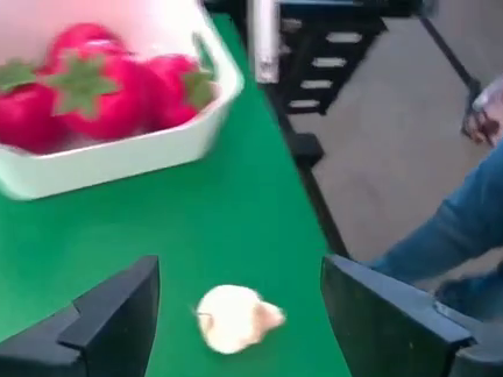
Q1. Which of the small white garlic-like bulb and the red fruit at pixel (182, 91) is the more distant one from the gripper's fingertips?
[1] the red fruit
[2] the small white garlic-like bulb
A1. 1

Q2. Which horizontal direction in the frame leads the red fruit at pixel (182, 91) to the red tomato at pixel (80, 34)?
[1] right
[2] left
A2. 2

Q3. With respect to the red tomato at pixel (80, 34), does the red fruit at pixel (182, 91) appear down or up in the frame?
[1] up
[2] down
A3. 2

